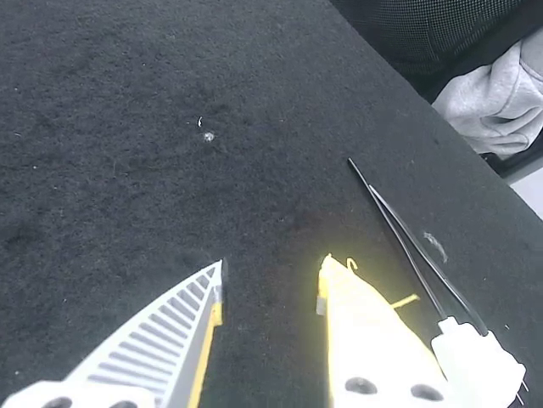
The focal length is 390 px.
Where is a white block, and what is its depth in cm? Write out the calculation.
Position in the image: (475, 366)
Edge pixels: (435, 355), (520, 385)
Span in pixels = √((520 - 435)² + (385 - 355)²) = 90 px
Physical span ≈ 5.6 cm
Distance from the camera = focal length · physical span / span in pixels = 390 · 5.6 / 90 = 24.3 cm
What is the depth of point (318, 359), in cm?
20.6
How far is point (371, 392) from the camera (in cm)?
7.7
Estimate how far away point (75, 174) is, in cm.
19.1
